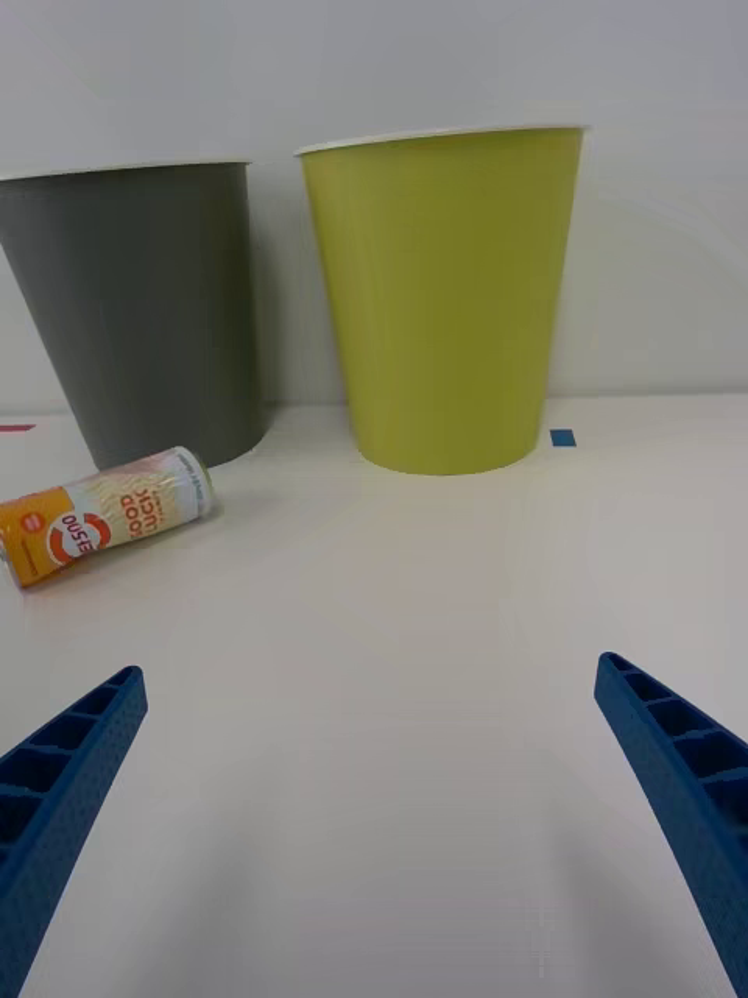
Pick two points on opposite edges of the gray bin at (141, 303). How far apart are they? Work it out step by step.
Real size ≈ 16.6 cm
Opposite edges: (38, 329), (255, 309)
Apparent size = √((255 - 38)² + (329 - 309)²) = 218 px
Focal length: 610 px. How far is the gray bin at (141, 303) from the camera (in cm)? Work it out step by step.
Depth = focal length · real size / apparent size = 610 · 16.6 / 218 = 46.4 cm
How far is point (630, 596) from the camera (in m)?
0.33
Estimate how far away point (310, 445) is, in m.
0.54
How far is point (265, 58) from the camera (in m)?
0.49
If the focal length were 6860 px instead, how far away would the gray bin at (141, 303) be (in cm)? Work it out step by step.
Depth = focal length · real size / apparent size = 6860 · 16.6 / 218 = 522.4 cm
